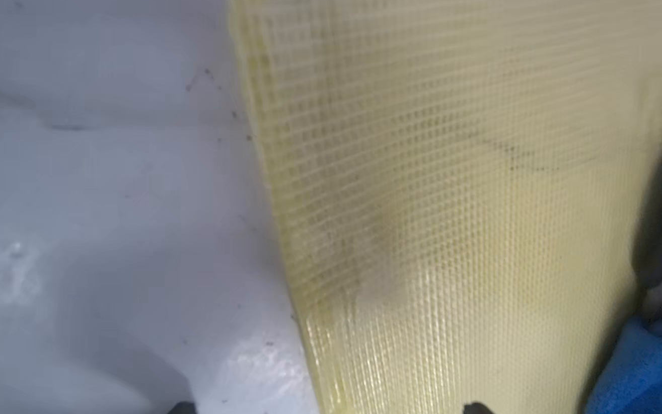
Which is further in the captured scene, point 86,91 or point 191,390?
point 191,390

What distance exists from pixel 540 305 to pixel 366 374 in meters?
0.09

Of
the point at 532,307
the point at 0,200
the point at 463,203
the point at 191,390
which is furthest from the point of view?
the point at 532,307

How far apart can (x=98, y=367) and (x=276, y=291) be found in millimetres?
48

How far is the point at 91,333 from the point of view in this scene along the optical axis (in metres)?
0.08

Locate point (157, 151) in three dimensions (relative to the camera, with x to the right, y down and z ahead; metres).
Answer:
(-0.041, -0.012, 0.082)

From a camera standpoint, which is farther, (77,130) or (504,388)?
(504,388)

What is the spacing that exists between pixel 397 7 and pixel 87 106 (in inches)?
3.15

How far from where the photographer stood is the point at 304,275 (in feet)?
0.34

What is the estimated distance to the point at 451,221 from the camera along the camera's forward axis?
0.12 meters

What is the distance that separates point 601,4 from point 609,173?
2.52 inches

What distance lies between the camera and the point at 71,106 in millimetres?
74

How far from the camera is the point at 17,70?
7.0 centimetres

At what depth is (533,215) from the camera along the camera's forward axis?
13.3 cm

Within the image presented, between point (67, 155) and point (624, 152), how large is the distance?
0.20 meters

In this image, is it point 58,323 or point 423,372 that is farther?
point 423,372

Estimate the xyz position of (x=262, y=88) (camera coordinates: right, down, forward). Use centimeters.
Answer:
(-1.7, -2.8, 8.8)

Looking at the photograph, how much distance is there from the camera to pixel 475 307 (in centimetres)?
13.3

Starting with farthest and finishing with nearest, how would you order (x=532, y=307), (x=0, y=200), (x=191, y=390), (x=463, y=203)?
(x=532, y=307) → (x=463, y=203) → (x=191, y=390) → (x=0, y=200)

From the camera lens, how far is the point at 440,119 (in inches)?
4.27

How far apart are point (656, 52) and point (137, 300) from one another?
209 mm

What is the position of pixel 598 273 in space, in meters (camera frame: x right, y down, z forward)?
(0.131, 0.031, 0.161)

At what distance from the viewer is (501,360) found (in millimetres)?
147
